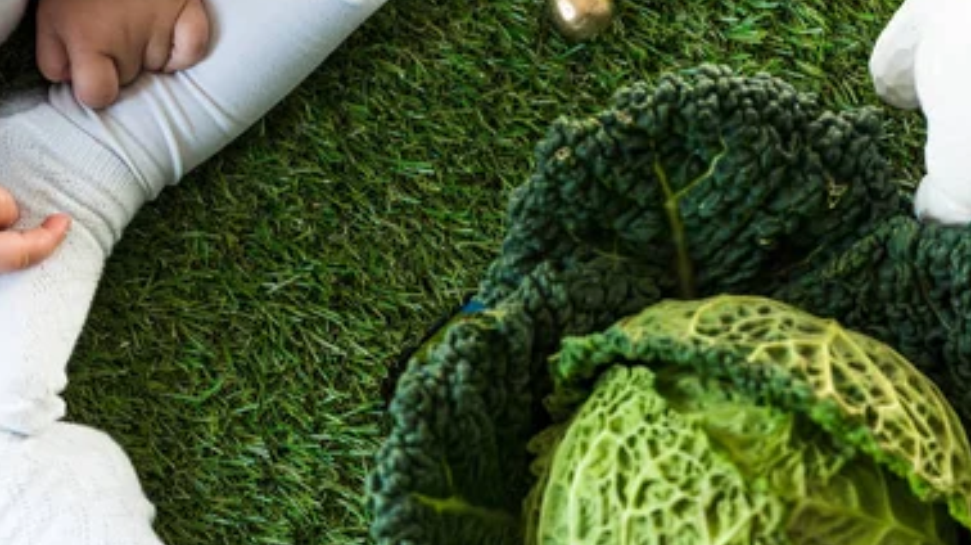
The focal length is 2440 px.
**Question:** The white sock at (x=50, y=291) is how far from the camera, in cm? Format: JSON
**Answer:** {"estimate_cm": 91.4}

